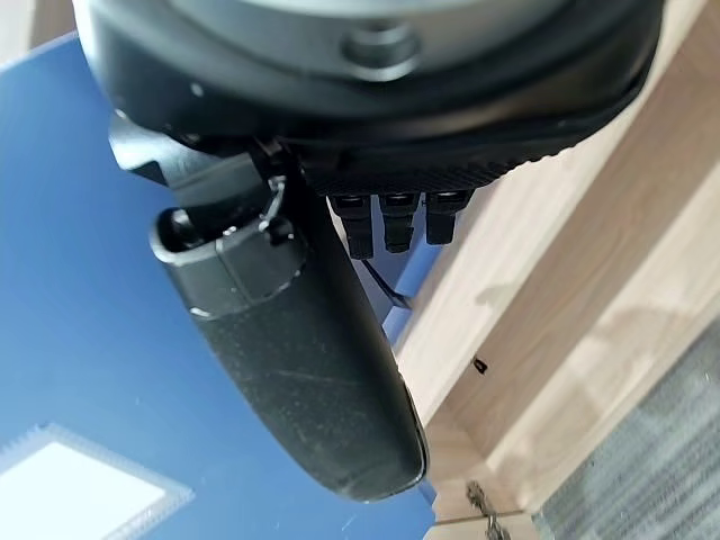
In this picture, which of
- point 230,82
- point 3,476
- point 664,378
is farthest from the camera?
point 664,378

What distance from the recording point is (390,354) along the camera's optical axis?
0.283 feet

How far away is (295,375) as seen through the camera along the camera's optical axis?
0.219ft

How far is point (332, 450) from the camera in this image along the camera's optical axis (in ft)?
0.252

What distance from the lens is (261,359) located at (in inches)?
2.52

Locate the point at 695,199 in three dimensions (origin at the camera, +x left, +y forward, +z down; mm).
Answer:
(-483, 482, -117)

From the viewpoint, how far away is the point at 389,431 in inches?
3.08

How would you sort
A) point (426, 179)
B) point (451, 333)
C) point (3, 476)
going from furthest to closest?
1. point (451, 333)
2. point (3, 476)
3. point (426, 179)

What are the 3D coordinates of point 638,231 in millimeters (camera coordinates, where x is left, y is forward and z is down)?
(-443, 537, -79)

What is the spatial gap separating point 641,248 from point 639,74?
0.623 metres

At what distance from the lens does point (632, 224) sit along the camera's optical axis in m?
0.545

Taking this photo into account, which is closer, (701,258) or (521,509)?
(701,258)

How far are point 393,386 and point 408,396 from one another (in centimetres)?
1.3

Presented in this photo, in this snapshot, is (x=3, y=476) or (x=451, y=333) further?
(x=451, y=333)

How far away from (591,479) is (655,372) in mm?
227

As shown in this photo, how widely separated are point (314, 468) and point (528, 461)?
2.255 ft

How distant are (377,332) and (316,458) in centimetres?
3.1

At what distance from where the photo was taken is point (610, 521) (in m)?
0.555

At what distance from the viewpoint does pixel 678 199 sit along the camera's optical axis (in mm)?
499

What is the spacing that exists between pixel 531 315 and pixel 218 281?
70.7 cm

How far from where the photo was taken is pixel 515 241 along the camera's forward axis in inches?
13.15

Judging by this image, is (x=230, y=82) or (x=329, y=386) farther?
(x=329, y=386)

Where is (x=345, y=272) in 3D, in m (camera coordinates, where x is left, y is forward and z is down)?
(0.003, 0.071, -0.002)
